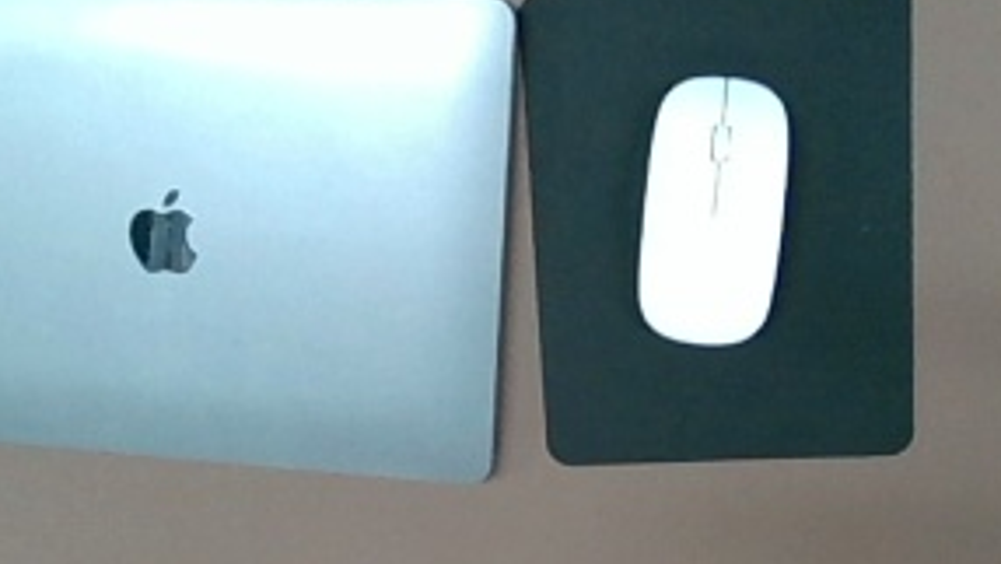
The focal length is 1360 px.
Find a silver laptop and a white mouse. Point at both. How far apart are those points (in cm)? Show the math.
Silver laptop: pixel (155, 215), depth ≈ 59.5 cm
White mouse: pixel (715, 204), depth ≈ 56.9 cm
Offset in the image plane ≈ 24.4 cm
Depth offset = 59.5 - 56.9 = 2.6 cm
Distance = √(offset in the image plane² + depth offset²) = √(24.4² + 2.6²) = 24.5 cm
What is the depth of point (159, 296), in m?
0.603
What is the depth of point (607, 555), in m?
0.628
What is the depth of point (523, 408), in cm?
61.4
